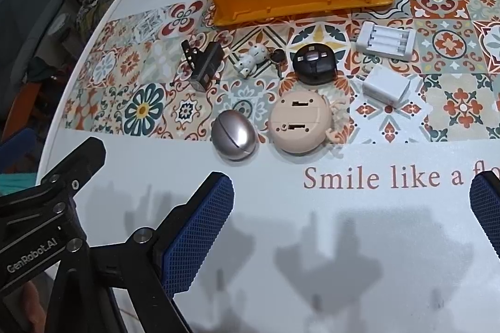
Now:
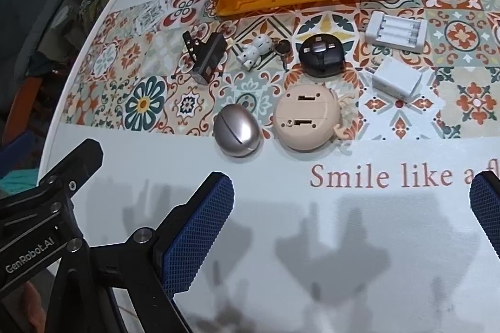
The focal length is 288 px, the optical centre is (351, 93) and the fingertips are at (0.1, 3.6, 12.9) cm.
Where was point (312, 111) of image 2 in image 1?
[305, 116]
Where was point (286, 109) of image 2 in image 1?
[280, 114]
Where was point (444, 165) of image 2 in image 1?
[432, 166]
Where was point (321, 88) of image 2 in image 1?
[314, 94]
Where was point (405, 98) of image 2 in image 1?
[394, 103]
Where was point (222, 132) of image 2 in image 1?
[220, 136]
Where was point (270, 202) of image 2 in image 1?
[266, 204]
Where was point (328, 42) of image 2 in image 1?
[320, 51]
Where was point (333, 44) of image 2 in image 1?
[326, 53]
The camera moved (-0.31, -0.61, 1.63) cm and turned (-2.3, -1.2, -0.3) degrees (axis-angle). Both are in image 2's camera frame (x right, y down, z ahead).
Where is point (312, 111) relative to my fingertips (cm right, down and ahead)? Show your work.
In image 1: (305, 116)
Lens distortion: small
With the camera's turn undone = (305, 116) rotated by (2.3, 1.2, 0.3) degrees = (311, 104)
Parallax in y = 104 − 111 = -7 px, too small to triangulate
Estimated depth ≈ 28.2 cm
Right of the camera = (x − centre x) × depth / focal length = (312 − 351) × 28.2 / 288 = -3.8 cm
Down from the camera = (y − centre y) × depth / focal length = (111 − 93) × 28.2 / 288 = 1.8 cm
Offset = (right, down, depth) − fingertips = (-3.8, 1.8, 28.2) − (0.1, 3.6, 12.9) = (-3.9, -1.8, 15.3) cm
Between the fingers? no
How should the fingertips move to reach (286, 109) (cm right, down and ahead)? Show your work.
In image 1: (280, 114)
Lens distortion: small
With the camera's turn undone = (280, 114) rotated by (2.3, 1.2, 0.3) degrees = (286, 102)
Parallax in y = 102 − 109 = -7 px, too small to triangulate
Estimated depth ≈ 28.9 cm
Right of the camera ≈ -6.7 cm
Down from the camera ≈ 1.6 cm
Offset = (right, down, depth) − fingertips = (-6.7, 1.6, 28.9) − (0.1, 3.6, 12.9) = (-6.8, -2.0, 16.0) cm
Between the fingers? no
